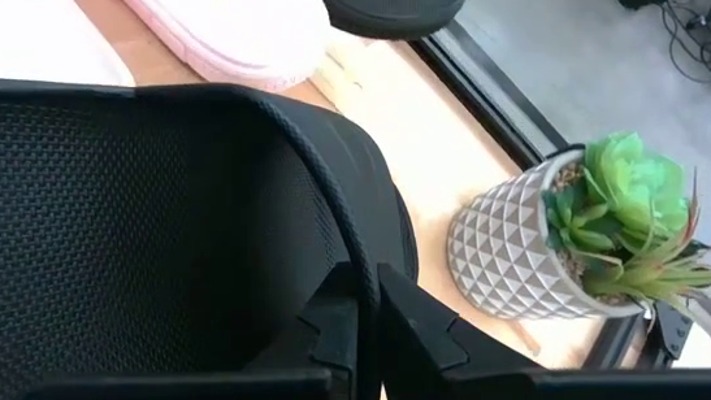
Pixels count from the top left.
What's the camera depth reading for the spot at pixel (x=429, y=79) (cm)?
Somewhere near 48.0 centimeters.
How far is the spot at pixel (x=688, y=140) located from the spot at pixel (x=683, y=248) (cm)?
250.1 centimeters
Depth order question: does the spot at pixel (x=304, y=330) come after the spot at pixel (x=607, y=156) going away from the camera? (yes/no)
no
